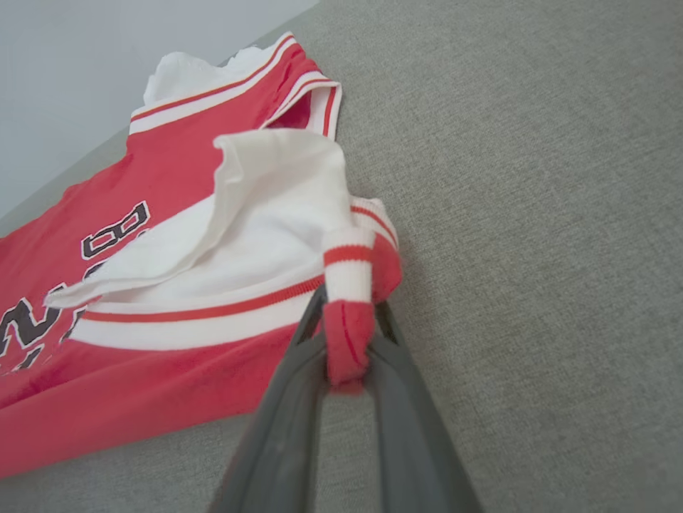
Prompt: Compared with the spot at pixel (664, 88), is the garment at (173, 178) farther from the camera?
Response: yes

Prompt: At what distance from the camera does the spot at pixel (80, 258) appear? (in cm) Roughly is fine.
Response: 24 centimeters or so.

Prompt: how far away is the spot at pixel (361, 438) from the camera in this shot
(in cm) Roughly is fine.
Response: Looks like 12 centimeters.

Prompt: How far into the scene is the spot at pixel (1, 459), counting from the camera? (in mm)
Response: I'd say 153 millimeters.

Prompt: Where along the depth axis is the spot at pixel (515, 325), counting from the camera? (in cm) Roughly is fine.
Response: Somewhere near 12 centimeters.

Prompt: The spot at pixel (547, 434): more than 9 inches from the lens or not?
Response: no

